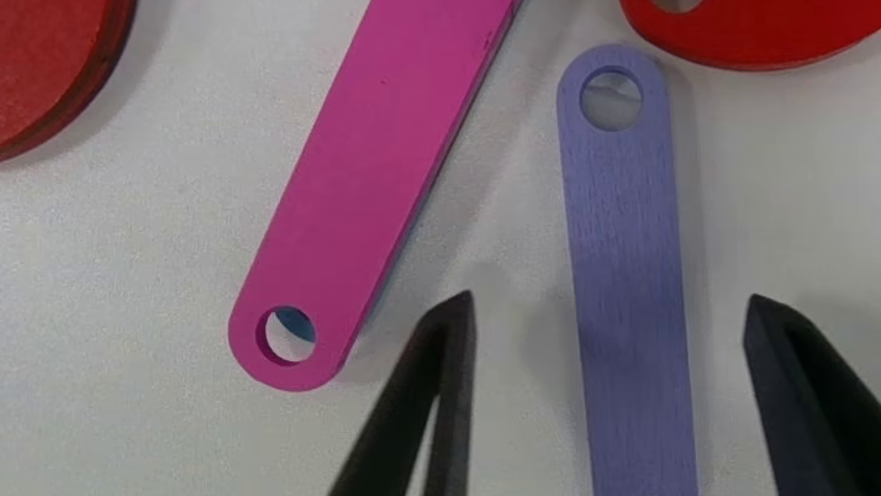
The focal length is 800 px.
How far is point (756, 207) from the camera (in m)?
0.134
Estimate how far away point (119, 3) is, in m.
0.127
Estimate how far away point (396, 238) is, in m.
0.125
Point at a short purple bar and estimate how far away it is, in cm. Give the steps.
Pixel: (629, 315)
Edges: (575, 312), (686, 303)
Span in the image = sqrt((686 - 575)^2 + (312 - 303)^2) = 111 px
True span: about 1.8 cm
Depth = focal length * true span / span in the image = 800 * 1.8 / 111 = 13.0 cm
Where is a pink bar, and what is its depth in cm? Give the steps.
Pixel: (384, 142)
Edges: (325, 102), (444, 159)
Span in the image = sqrt((444 - 325)^2 + (159 - 102)^2) = 132 px
True span: about 2.0 cm
Depth = focal length * true span / span in the image = 800 * 2.0 / 132 = 12.1 cm
